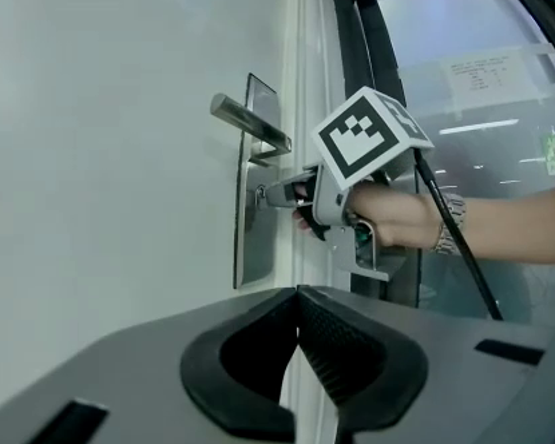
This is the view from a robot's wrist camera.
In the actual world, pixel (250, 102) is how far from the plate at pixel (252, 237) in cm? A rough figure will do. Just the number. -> 21
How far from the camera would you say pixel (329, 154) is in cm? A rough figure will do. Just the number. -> 16
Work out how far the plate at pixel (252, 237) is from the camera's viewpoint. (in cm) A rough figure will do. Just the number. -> 29
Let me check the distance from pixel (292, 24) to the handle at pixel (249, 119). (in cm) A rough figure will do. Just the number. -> 38
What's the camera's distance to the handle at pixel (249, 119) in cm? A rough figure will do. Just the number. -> 20
